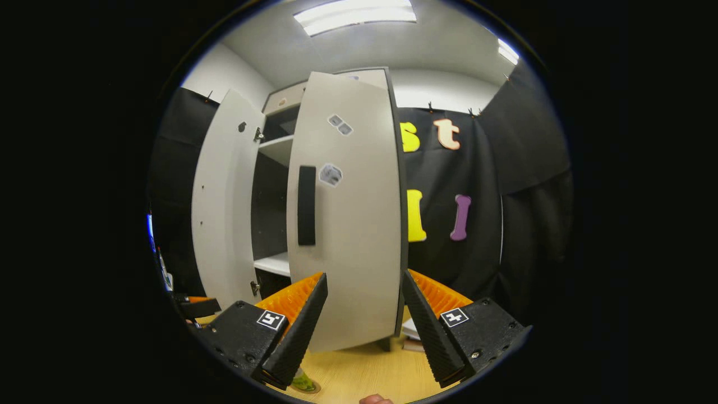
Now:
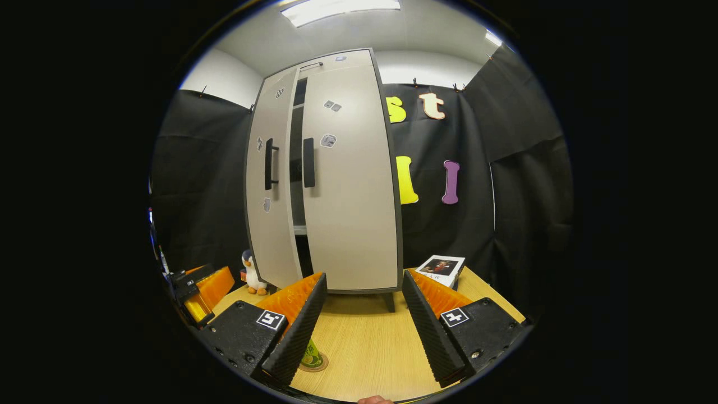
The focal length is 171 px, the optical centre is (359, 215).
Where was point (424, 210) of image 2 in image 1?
[431, 247]
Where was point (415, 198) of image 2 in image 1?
[423, 236]
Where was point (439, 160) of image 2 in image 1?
[451, 194]
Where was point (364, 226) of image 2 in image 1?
[365, 283]
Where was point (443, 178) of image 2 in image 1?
[454, 213]
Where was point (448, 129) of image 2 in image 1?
[462, 159]
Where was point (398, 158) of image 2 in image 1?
[409, 192]
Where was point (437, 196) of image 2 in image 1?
[445, 233]
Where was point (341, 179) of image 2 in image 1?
[344, 232]
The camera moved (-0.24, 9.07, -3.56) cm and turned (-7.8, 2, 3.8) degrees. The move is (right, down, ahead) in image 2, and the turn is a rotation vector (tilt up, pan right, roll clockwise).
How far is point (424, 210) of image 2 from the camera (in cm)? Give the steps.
In image 1: (431, 247)
Lens distortion: too large to triangulate
Estimated depth ≈ 92.3 cm
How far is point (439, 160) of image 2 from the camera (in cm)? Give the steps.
In image 1: (451, 194)
Lens distortion: too large to triangulate
Estimated depth ≈ 87.1 cm
